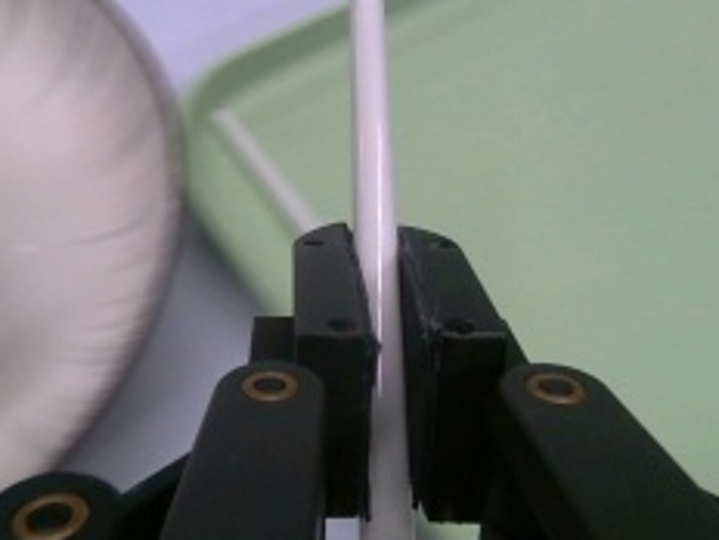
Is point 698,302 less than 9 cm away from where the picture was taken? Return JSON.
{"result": false}
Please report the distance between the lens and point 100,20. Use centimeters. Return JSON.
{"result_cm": 16.5}
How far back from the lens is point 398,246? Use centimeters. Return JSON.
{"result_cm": 10.5}
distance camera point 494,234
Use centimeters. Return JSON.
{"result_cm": 19.0}
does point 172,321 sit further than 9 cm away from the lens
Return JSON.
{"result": true}
